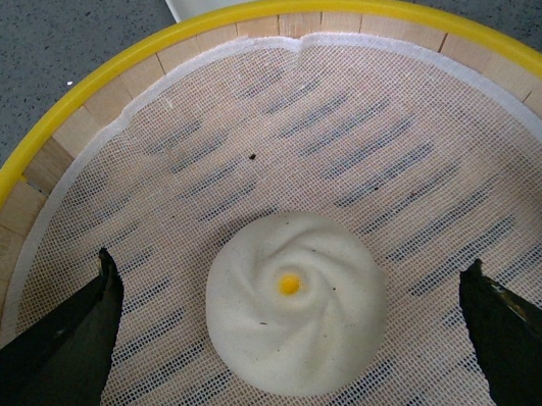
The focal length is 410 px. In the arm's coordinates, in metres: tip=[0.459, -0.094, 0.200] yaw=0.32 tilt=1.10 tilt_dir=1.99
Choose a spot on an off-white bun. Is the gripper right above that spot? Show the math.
Off-white bun: at (305, 342)
Where the gripper would land: (289, 298)
Gap right in the picture ~ 0.004 m
Gap up in the picture ~ -0.011 m
Picture right, in the arm's axes = (cos(yaw), sin(yaw)) = (cos(0.32), sin(0.32)) = (0.949, 0.315)
Picture up, in the arm's axes = (-sin(yaw), cos(yaw)) = (-0.315, 0.949)
Move = gap right * picture right + gap up * picture up = 0.004 * (0.949, 0.315) + (-0.011) * (-0.315, 0.949) = (0.007, -0.009) m
Goal = tip + move = (0.459, -0.094) + (0.007, -0.009) = (0.466, -0.103) m
Length of the move = sqrt(0.007**2 + (-0.009)**2) = 0.011 m
Lined up (within 0.02 m)? 0.011 < 0.02, so yes
